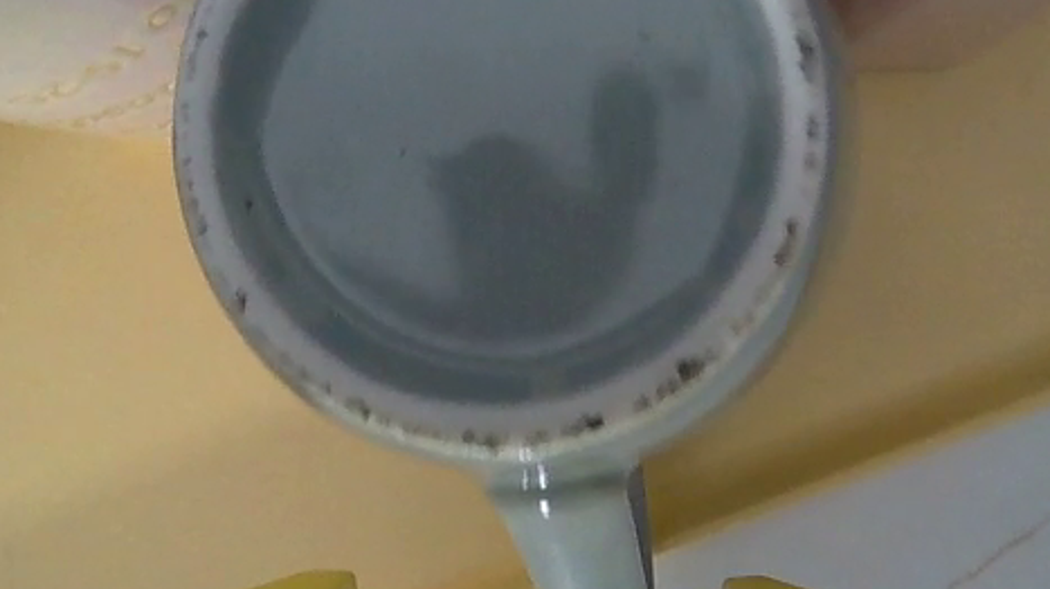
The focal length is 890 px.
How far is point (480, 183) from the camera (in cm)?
7.2
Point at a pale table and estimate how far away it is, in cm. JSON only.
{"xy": [979, 479], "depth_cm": 16.8}
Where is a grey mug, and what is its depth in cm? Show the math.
Position in the image: (511, 118)
Edges: (186, 36), (794, 312)
Size in the image = sqrt((794 - 186)**2 + (312 - 36)**2) = 668 px
Actual size ~ 5.4 cm
Distance from the camera = focal length * actual size / size in the image = 890 * 5.4 / 668 = 7.2 cm
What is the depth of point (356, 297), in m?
0.073
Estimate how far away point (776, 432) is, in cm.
16.8
